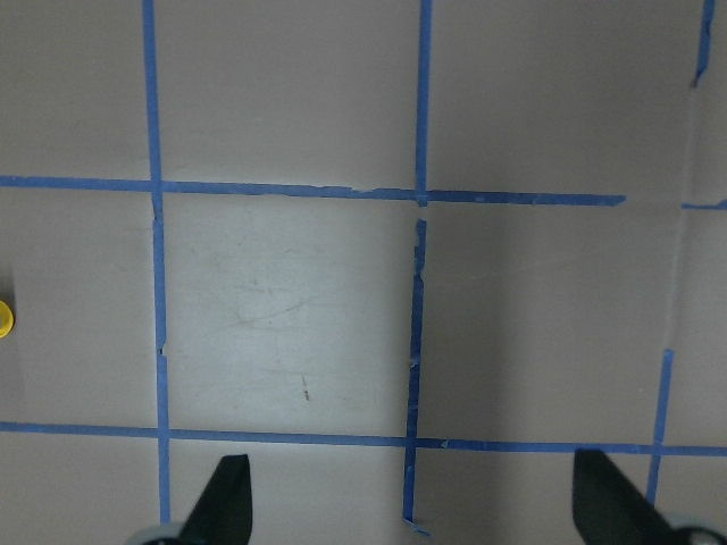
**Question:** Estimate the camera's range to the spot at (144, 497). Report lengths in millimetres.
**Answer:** 526 millimetres

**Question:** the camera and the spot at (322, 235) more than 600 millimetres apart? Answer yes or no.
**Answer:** no

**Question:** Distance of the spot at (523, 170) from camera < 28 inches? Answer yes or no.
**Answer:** yes

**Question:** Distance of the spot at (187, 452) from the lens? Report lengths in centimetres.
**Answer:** 51.9 centimetres

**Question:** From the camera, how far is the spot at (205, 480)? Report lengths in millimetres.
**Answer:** 524 millimetres

